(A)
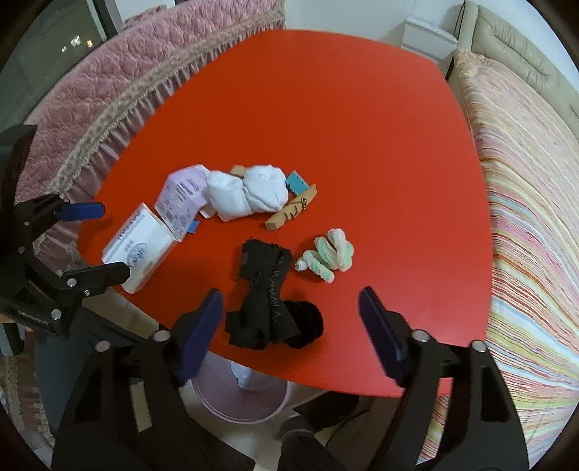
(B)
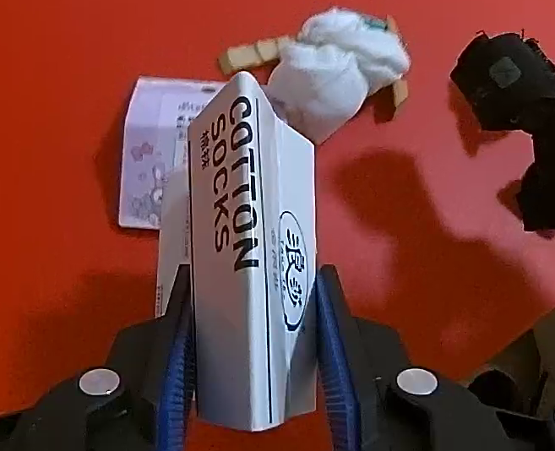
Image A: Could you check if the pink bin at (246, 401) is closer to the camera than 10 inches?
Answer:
No
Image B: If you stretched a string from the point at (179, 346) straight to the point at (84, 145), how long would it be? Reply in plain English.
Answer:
Estimated: 5.6 inches.
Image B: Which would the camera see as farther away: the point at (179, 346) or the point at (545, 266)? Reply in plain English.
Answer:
Looks like the point at (545, 266).
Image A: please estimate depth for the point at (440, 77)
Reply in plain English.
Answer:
Looks like 12.7 inches.
